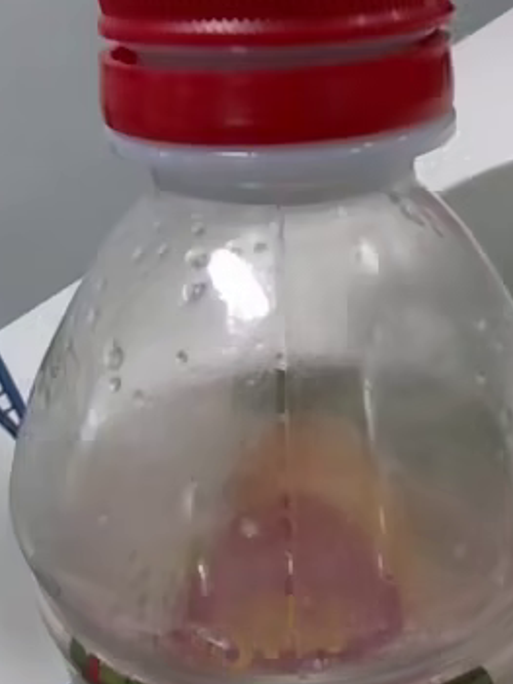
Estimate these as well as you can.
Query: How far does the point at [45, 244] lie from the point of view of this shot?
Result: about 1.6 m
Query: How far does the point at [12, 673] lie from the point of view of this shot?
Result: about 0.6 m
Query: How far does the point at [500, 32] lie from the point of view of this shot?
Result: about 1.0 m
Query: How far does the point at [22, 28] lie from the point of view of this shot?
Result: about 1.4 m
Query: How far does the point at [73, 201] lie from the point of view of this shot?
Result: about 1.6 m
Query: How far does the point at [30, 655] lie from the point of view of this shot?
Result: about 0.6 m
Query: In this photo, does the point at [2, 39] lie less than 2.3 m from the point the shot was taken from? (yes/no)
Result: yes
